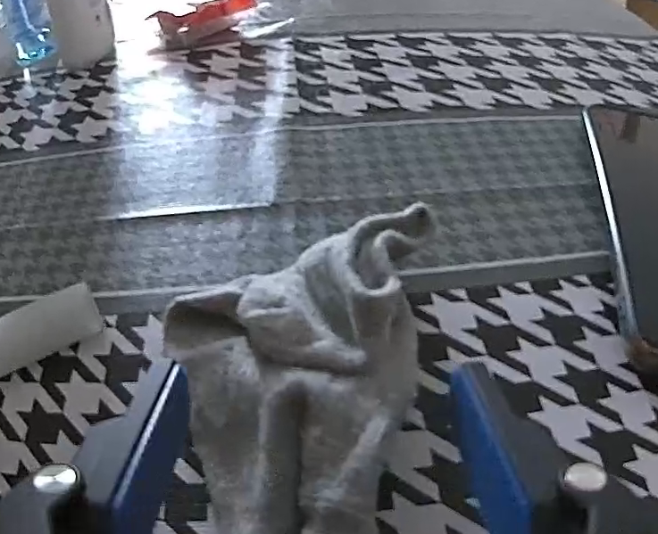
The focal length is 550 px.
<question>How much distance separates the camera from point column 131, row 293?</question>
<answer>18.7 cm.</answer>
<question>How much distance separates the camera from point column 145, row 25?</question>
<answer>39.3 cm.</answer>
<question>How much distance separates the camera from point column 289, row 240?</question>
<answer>20.4 cm.</answer>
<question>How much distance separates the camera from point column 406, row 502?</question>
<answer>13.1 cm.</answer>
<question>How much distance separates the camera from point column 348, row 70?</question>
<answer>30.9 cm.</answer>
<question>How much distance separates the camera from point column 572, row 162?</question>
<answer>23.5 cm.</answer>
